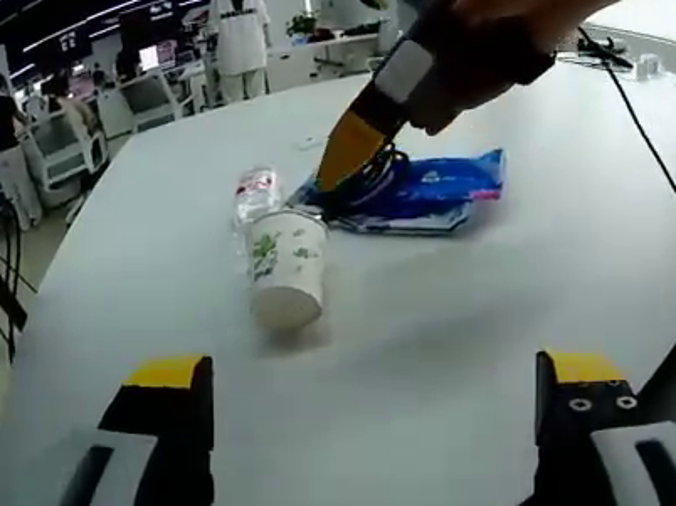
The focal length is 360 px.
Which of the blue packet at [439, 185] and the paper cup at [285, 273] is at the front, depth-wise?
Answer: The paper cup.
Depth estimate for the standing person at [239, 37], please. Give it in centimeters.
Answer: 228 cm.
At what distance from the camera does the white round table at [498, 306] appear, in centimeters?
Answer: 25 cm.
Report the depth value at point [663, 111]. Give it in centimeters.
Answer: 55 cm.
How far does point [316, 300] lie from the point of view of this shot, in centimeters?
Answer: 25 cm.
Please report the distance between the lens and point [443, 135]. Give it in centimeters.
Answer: 55 cm.
